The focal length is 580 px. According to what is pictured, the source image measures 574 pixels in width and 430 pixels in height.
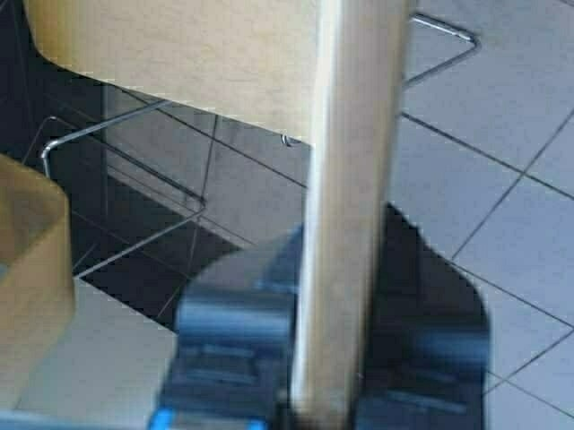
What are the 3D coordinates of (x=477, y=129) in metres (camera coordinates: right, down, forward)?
(0.272, -0.118, 0.956)

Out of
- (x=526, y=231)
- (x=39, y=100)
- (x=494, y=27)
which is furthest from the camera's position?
(x=39, y=100)

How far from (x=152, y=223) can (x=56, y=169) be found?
29.5 cm

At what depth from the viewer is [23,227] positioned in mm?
962

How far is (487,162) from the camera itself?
99.2 centimetres

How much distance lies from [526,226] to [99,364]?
108.0 centimetres

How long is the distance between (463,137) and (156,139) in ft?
2.21

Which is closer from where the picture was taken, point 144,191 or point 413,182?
point 413,182

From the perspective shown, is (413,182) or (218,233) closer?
(413,182)

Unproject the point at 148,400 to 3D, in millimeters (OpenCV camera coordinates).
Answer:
(-413, 504, 1440)

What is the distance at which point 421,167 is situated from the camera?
104.4 centimetres

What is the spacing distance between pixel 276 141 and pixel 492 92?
1.417 feet

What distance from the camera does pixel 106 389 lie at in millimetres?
1426

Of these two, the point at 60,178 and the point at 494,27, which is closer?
the point at 494,27

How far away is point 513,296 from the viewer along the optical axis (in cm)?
117.7

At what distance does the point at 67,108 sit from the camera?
4.355 feet

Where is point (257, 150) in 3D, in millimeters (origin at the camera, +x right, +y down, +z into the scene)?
(-112, -102, 1174)

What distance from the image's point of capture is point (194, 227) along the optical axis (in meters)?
1.45

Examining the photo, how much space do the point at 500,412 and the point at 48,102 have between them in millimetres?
1347

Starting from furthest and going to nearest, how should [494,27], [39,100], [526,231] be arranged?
[39,100]
[526,231]
[494,27]

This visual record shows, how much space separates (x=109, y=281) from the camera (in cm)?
159.2

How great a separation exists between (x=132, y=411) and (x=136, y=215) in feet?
1.62

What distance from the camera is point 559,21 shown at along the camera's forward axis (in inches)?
31.50
